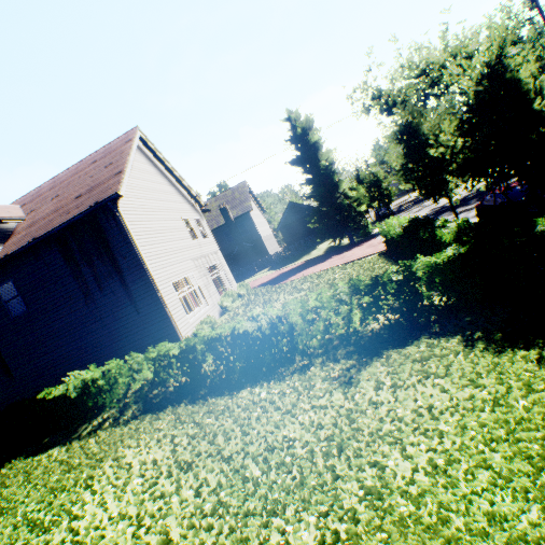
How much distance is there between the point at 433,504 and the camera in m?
4.10

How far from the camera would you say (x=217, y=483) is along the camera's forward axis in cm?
561

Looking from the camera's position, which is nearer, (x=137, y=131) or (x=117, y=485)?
(x=117, y=485)

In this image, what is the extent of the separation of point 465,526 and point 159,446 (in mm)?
5935

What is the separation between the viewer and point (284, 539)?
13.7ft

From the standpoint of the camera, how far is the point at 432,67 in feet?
106

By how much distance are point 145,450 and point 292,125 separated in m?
31.8

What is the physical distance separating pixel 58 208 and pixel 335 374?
14598 mm

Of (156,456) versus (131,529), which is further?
(156,456)

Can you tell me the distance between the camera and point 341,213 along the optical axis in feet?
107

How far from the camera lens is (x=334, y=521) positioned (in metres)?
4.27

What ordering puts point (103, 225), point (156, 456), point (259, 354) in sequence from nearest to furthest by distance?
point (156, 456)
point (259, 354)
point (103, 225)

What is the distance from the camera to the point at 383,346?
8.42 m

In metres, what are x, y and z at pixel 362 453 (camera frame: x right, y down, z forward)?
(1.29, 2.62, 5.14)

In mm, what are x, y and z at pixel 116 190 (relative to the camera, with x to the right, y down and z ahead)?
(-6323, -3361, 13656)

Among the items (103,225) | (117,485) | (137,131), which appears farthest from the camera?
(137,131)

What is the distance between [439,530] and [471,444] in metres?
1.44

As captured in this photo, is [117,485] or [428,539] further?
[117,485]

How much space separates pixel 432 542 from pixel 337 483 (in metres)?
1.45

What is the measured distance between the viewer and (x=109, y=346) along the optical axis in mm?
14924

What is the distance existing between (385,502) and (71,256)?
14675mm

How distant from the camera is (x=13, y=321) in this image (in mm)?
15385

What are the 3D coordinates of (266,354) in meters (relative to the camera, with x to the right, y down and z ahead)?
(-0.18, 2.31, 9.86)
